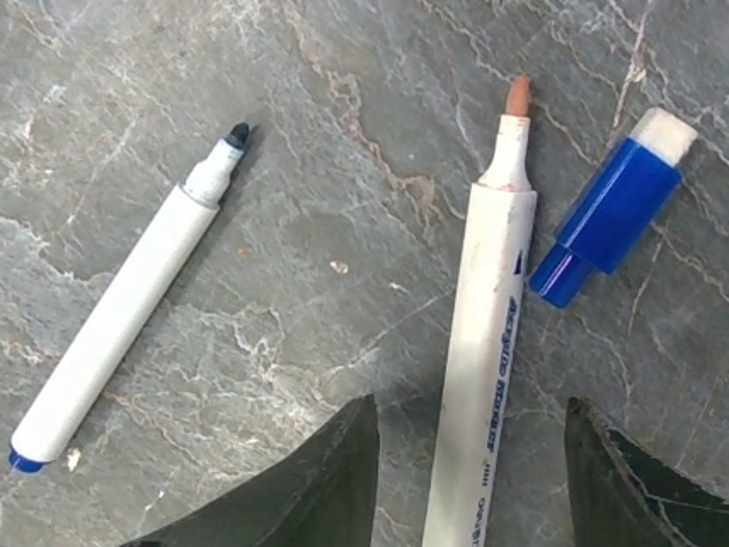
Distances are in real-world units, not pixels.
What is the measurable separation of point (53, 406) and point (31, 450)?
1.1cm

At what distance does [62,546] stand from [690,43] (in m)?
0.17

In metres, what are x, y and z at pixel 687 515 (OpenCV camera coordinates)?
(0.038, 0.029, 0.081)

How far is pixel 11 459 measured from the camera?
16.4cm

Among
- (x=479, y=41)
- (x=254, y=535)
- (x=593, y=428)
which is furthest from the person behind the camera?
(x=479, y=41)

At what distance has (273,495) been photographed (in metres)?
0.10

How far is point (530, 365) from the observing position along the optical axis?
0.15m

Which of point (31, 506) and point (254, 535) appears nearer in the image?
point (254, 535)

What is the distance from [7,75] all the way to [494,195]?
0.10m

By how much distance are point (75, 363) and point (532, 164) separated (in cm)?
9.9

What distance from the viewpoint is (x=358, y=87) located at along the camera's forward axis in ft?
0.47

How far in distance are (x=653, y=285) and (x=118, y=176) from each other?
0.11m

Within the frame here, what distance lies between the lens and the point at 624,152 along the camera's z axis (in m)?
0.13

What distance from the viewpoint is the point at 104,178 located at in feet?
0.51

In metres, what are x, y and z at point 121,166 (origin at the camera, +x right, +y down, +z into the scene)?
(-0.046, -0.021, 0.155)

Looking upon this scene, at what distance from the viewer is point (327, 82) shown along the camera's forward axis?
145 millimetres

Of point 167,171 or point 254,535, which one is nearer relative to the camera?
point 254,535

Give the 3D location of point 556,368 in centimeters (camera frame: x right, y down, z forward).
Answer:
(4.0, 2.0, 14.9)

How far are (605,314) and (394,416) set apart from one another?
5.0 centimetres

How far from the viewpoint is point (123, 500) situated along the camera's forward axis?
0.17 metres

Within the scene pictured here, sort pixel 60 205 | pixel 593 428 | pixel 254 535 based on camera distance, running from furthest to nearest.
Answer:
pixel 60 205
pixel 593 428
pixel 254 535

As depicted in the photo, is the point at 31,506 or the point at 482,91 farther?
the point at 31,506

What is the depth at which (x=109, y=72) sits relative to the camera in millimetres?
152
